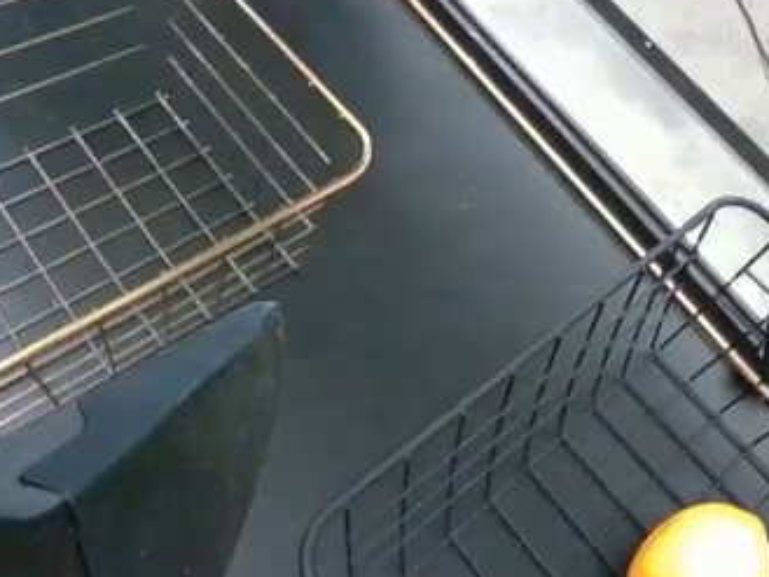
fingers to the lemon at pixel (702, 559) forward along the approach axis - 18.1cm
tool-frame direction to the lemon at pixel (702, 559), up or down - down
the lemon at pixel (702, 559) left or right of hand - right
